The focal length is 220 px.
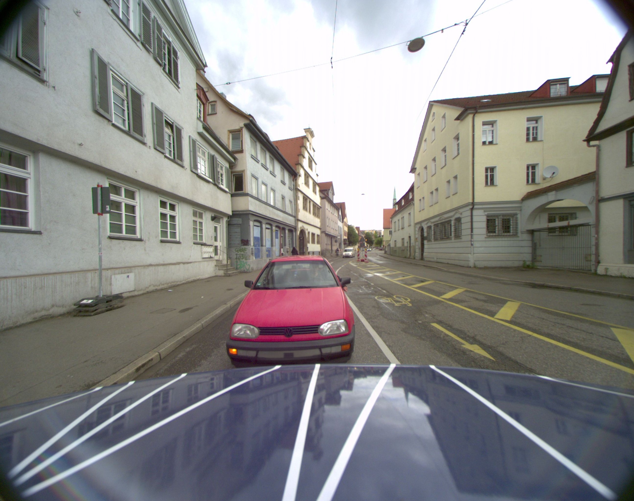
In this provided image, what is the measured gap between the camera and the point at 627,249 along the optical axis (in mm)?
9559

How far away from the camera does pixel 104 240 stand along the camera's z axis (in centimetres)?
601

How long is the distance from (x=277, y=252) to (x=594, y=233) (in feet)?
62.4

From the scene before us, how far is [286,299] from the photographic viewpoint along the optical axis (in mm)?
3440

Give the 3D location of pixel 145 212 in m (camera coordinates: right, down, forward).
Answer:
(-5.77, -1.35, 7.45)

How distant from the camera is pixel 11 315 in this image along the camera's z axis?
411 cm

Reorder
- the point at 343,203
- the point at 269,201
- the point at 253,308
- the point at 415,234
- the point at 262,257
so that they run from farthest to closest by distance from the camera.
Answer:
the point at 343,203, the point at 415,234, the point at 269,201, the point at 262,257, the point at 253,308

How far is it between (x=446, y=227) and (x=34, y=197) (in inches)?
921

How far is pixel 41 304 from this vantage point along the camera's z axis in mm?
4558

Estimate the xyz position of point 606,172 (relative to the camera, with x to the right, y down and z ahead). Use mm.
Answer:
(13262, -3708, 10232)

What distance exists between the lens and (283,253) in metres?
20.8

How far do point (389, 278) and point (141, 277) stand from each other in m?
10.9

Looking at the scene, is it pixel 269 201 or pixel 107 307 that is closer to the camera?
pixel 107 307

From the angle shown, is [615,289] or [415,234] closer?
[615,289]

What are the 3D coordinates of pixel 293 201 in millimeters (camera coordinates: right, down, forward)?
(-2580, -5394, 23481)

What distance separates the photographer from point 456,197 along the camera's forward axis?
17.3m

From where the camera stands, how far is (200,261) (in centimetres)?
1067

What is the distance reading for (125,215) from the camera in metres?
6.94

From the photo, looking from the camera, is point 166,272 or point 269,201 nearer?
point 166,272

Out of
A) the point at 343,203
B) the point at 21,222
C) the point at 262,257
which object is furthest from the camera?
the point at 343,203

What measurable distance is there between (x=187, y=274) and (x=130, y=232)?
3043 millimetres

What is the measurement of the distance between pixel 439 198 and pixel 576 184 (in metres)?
9.10

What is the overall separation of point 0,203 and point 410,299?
9.82m
